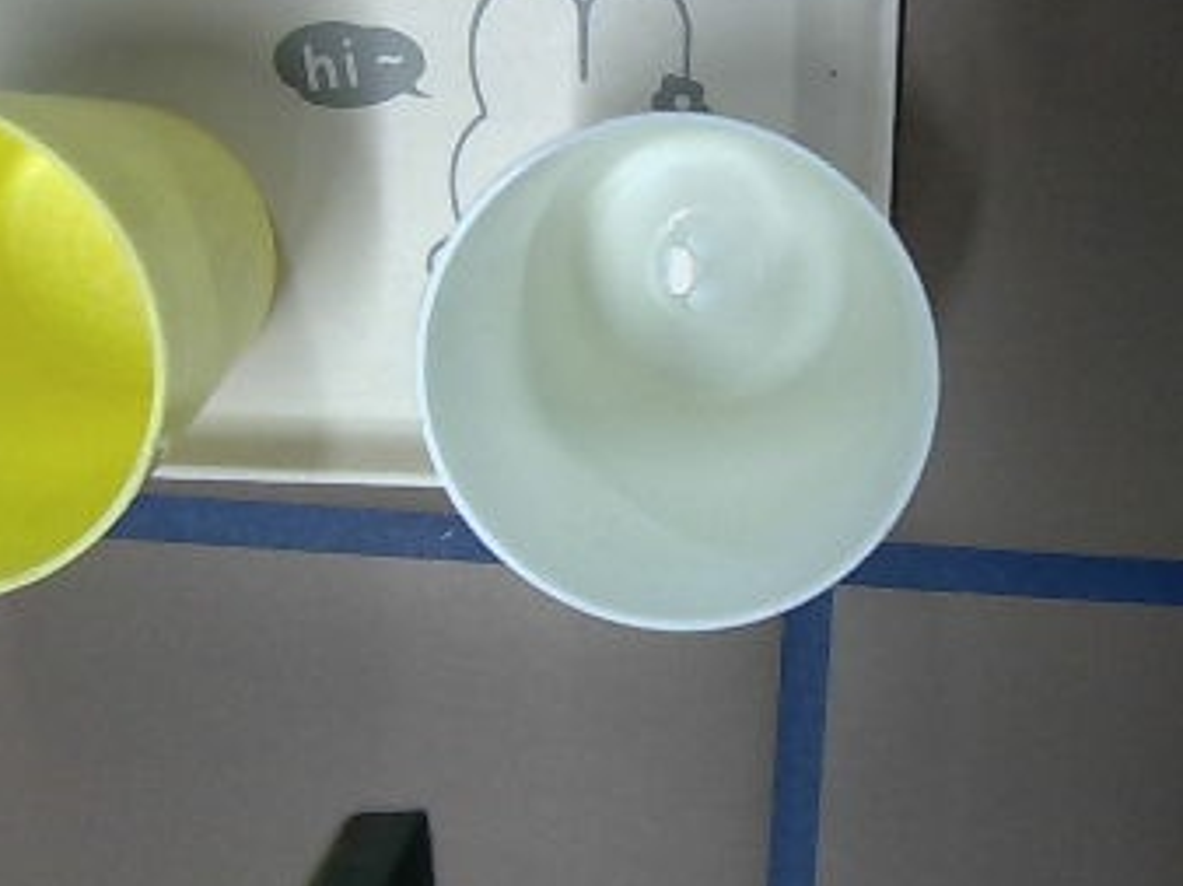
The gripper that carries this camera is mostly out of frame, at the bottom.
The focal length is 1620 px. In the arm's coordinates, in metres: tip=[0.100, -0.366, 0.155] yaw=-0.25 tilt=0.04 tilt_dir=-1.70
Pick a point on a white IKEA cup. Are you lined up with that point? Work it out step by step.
White IKEA cup: at (680, 362)
Spot straight below the gripper: (880, 419)
Error right in the image ≈ -0.039 m
Error up in the image ≈ 0.013 m
Image right, in the arm's axes = (cos(yaw), sin(yaw)) = (cos(-0.25), sin(-0.25)) = (0.969, -0.247)
Image up, in the arm's axes = (-sin(yaw), cos(yaw)) = (0.247, 0.969)
Move = error right * image right + error up * image up = -0.039 * (0.969, -0.247) + 0.013 * (0.247, 0.969) = (-0.035, 0.022) m
Goal = tip + move = (0.100, -0.366) + (-0.035, 0.022) = (0.065, -0.344) m
Length of the move = sqrt((-0.035)^2 + 0.022^2) = 0.041 m
Lined up (within 0.02 m)? 0.041 >= 0.02, so no
